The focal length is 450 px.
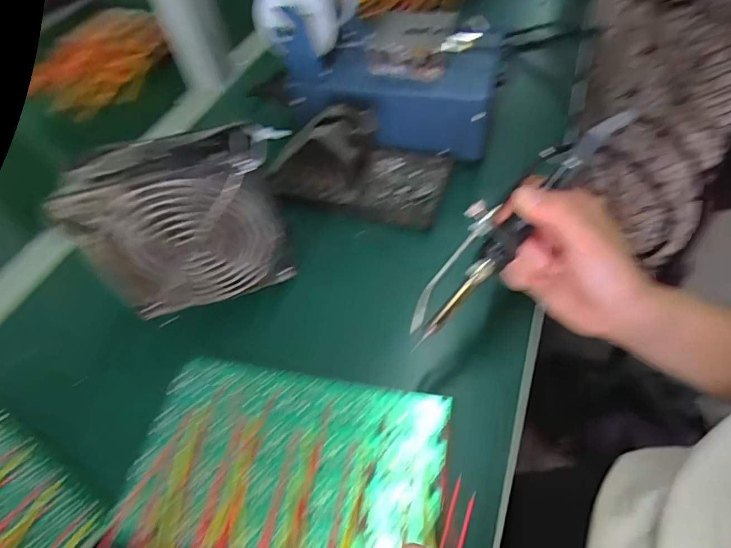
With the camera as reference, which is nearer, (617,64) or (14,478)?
(14,478)

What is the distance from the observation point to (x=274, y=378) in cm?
28.9

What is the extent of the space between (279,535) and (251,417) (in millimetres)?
68

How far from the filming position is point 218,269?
32.5cm

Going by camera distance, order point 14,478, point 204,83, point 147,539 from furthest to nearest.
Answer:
point 204,83 > point 14,478 > point 147,539

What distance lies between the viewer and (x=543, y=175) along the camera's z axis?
0.292 metres

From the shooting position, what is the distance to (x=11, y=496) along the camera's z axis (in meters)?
0.259

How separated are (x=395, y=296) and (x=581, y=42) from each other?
1.365 ft

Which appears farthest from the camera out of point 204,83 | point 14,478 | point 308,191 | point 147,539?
point 204,83

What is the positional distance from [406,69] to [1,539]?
43.5cm

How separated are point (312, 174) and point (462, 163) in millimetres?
139

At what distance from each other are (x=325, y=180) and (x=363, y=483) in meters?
0.233

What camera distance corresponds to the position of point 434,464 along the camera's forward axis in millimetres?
248

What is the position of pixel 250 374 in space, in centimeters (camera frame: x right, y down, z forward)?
(-7.5, 6.6, 29.2)

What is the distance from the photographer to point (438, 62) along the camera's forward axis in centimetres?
38.1

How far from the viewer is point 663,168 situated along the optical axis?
73.4 centimetres

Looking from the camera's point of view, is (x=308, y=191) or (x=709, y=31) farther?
(x=709, y=31)

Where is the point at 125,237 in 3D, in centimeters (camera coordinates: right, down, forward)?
(-15.2, -2.3, 28.1)

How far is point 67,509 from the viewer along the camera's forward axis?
253mm

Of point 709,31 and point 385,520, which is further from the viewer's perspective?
point 709,31

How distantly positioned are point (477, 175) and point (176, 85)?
394 mm

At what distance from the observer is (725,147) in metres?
0.716

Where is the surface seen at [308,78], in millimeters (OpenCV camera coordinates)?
(-51, -175, 397)
